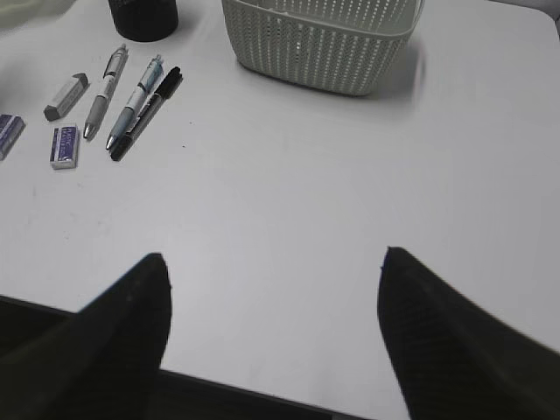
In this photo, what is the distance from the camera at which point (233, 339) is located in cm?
32.7

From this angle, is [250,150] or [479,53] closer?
[250,150]

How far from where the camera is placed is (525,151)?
1.500 ft

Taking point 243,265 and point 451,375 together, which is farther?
point 243,265

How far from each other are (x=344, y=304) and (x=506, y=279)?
0.144 metres

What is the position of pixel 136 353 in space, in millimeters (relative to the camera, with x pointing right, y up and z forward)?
(-32, -35, 94)

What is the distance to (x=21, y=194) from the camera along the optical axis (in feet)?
1.275

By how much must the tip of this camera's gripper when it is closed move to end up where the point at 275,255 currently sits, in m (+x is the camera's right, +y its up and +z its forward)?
(-0.004, -0.027, 0.248)

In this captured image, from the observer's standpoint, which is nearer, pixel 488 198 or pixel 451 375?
pixel 451 375

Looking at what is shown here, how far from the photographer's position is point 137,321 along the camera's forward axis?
0.094 metres

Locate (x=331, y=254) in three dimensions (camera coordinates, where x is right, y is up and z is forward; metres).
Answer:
(0.043, -0.052, 0.373)

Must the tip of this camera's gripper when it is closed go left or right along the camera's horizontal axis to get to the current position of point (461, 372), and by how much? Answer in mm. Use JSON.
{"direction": "right", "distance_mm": 33}

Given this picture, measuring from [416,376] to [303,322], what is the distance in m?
0.247

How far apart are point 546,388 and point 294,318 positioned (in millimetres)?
287

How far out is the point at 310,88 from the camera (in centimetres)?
49.3

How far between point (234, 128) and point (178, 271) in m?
0.168

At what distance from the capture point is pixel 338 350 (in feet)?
1.072

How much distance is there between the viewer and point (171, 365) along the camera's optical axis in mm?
314

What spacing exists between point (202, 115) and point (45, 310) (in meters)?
0.234

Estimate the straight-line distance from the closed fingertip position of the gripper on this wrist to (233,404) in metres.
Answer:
0.229

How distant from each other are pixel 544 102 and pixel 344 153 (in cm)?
25.7

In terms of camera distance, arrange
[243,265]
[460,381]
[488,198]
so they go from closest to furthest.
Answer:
[460,381], [243,265], [488,198]

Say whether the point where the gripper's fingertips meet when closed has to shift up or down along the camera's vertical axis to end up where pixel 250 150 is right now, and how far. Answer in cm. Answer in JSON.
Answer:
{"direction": "up", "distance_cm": 7.0}

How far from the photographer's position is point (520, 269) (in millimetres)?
376

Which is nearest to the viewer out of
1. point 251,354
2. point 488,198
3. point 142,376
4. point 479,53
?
point 142,376

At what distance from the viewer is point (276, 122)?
45.9cm

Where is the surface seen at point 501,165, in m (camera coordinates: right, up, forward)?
(0.226, 0.029, 0.444)
